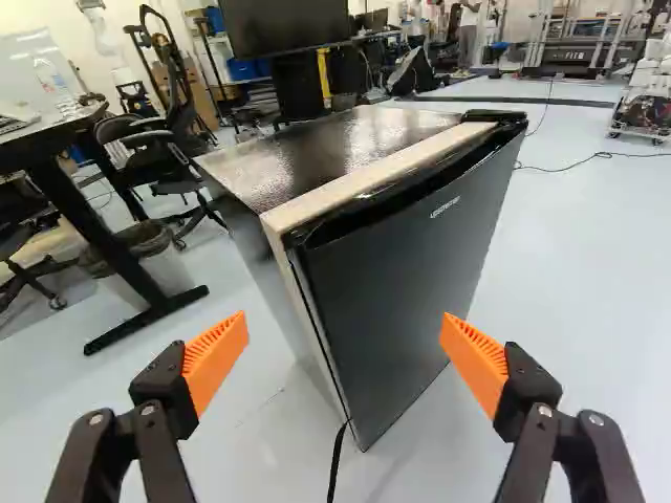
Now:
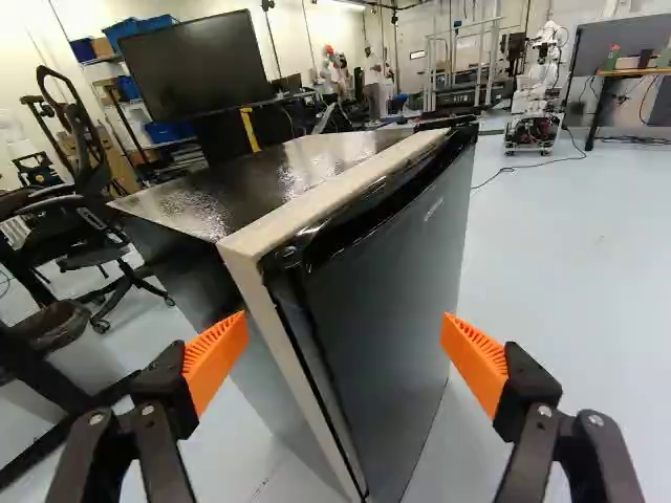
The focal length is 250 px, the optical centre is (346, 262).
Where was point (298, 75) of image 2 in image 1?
[385, 11]
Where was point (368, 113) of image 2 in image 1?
[457, 61]
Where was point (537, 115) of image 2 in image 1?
[660, 94]
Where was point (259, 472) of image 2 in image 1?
[279, 381]
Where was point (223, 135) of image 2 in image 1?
[297, 77]
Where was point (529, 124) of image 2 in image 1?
[648, 103]
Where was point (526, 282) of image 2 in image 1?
[573, 287]
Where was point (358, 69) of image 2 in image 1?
[456, 6]
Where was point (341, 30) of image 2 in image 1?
out of view
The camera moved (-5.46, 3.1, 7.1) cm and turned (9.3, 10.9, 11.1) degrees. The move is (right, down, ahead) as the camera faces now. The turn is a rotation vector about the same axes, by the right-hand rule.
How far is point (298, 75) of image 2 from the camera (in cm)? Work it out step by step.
Match in image 1: (385, 11)
Lens distortion: small
Corrected for the turn = (385, 11) rotated by (-9.3, -10.9, -11.1) degrees = (296, 82)
Disparity in y = 82 − 75 = 7 px, too small to triangulate
Depth by eye ≈ 585.3 cm
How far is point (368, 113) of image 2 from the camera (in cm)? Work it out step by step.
Match in image 1: (457, 61)
Lens distortion: small
Corrected for the turn = (457, 61) rotated by (-9.3, -10.9, -11.1) degrees = (365, 117)
Disparity in y = 117 − 113 = 4 px, too small to triangulate
Depth by eye ≈ 722.8 cm
